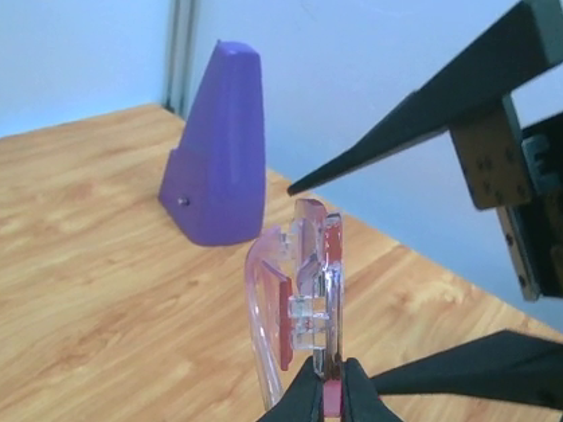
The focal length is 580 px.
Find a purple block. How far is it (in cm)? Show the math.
Location: (211, 195)
Edges: (212, 55), (212, 245)
Span in pixels = 245 − 55 = 190 px
Actual span ≈ 19.3 cm
Distance from the camera = focal length × actual span / span in pixels = 580 × 19.3 / 190 = 58.9 cm
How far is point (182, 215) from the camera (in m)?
0.64
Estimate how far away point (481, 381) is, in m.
0.22
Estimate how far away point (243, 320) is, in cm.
56.1
